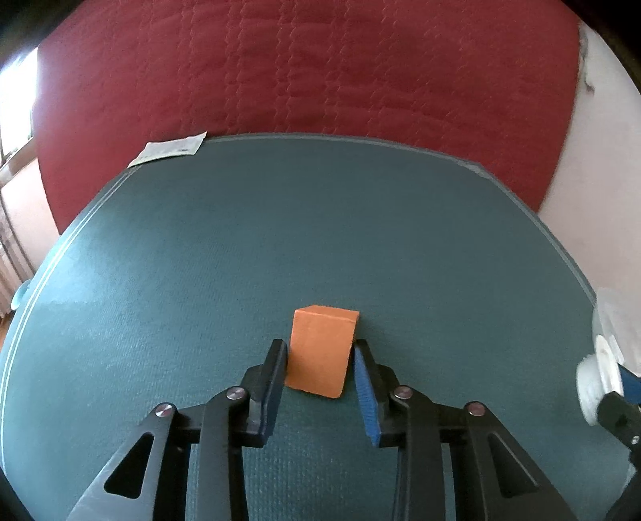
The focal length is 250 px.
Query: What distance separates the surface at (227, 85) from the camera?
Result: It's 37.2 centimeters away.
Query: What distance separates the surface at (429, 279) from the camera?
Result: It's 19.5 centimeters away.
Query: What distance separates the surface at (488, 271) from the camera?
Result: It's 20.9 centimeters away.
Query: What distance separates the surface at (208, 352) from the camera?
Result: It's 13.5 centimeters away.
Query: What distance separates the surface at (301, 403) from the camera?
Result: It's 12.1 centimeters away.
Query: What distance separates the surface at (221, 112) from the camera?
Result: It's 41.3 centimeters away.
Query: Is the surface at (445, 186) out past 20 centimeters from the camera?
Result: yes
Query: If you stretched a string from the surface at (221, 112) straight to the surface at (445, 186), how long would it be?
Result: It comes to 46.8 centimeters.
